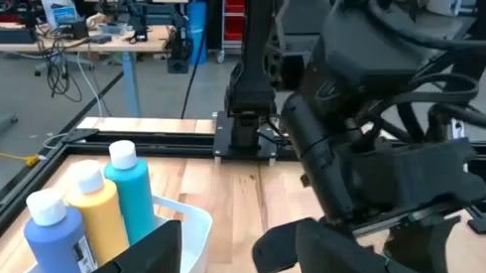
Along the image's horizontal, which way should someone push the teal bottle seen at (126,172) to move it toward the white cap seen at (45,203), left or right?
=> left
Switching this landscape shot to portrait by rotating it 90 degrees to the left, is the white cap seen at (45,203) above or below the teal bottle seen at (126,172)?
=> below
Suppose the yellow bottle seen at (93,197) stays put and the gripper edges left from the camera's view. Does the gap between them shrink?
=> yes
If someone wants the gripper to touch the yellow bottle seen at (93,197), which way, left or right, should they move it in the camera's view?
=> left
